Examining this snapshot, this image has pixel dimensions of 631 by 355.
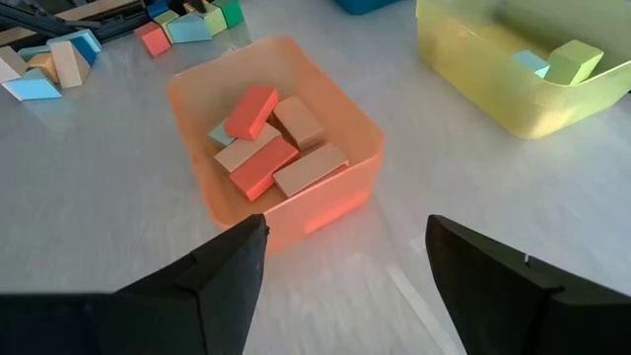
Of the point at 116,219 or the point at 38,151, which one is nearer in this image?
the point at 116,219

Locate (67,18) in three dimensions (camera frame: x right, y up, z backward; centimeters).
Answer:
(-42.2, 27.0, -54.0)

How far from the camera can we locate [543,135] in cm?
28.1

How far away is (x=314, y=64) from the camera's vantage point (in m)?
0.277

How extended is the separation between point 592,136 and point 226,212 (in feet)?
1.038

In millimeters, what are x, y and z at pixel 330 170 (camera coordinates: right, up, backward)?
(12, 6, -270)

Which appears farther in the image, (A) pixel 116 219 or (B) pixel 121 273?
(A) pixel 116 219

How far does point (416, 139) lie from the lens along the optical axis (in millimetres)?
301

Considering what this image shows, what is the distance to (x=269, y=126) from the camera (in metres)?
0.306

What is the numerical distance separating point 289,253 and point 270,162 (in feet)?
0.268

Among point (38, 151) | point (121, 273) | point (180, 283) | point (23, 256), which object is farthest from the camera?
point (38, 151)

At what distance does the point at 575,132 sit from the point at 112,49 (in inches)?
23.51

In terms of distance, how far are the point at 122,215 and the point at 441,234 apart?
0.295 meters

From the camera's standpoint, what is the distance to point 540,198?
24.9cm

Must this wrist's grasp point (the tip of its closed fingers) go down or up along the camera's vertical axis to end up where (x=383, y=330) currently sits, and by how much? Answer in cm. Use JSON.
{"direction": "down", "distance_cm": 8.2}

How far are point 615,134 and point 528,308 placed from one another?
1.016 feet

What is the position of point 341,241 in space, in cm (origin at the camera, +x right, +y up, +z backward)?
(2.0, -5.0, -25.1)

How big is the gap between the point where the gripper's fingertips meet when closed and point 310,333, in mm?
137

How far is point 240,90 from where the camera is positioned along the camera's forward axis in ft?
1.069

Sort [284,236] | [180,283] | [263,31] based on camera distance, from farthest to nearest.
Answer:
[263,31] → [284,236] → [180,283]

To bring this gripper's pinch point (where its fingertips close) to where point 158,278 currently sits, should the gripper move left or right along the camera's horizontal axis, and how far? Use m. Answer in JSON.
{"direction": "left", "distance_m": 0.042}

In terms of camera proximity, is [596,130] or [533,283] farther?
[596,130]

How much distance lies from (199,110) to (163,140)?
6.6cm

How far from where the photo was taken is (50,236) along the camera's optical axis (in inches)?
11.49

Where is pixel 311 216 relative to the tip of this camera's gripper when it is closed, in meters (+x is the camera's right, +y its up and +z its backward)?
(-0.014, -0.010, -0.121)

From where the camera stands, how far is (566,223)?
9.25 inches

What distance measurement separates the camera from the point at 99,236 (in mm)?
284
